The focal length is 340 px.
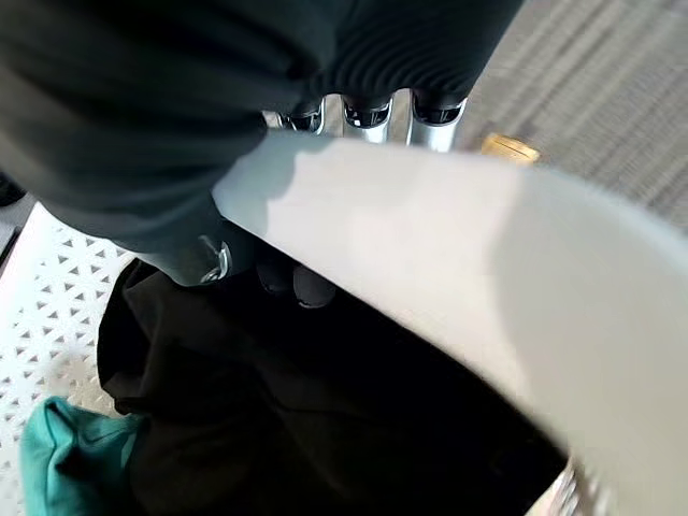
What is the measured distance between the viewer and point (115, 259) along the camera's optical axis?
0.551 ft

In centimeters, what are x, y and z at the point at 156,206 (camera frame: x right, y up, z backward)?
(-3.1, 1.2, -6.2)

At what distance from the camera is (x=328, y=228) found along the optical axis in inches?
2.48

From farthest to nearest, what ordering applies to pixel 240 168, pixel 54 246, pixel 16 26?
pixel 54 246 > pixel 240 168 > pixel 16 26

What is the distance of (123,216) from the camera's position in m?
0.061

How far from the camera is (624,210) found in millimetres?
47

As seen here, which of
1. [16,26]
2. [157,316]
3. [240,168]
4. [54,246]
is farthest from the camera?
[54,246]

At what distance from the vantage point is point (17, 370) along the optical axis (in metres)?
0.167

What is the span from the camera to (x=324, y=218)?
2.47 inches

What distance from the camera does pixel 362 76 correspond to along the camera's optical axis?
0.069m

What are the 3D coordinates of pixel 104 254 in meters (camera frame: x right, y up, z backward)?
(-0.108, 0.009, -0.165)

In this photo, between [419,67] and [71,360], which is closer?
[419,67]

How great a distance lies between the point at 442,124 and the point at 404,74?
0.122 feet

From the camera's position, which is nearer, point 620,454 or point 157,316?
point 620,454

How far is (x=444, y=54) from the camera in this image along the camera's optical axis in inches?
2.56

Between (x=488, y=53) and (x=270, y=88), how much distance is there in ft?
0.161

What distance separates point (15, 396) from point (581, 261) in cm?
23.5

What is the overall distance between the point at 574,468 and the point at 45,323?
211mm

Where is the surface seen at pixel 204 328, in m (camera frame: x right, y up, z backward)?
(-0.044, -0.020, -0.121)

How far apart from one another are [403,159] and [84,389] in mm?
212

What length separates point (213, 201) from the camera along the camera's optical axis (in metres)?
0.073

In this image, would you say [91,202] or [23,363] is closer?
[91,202]
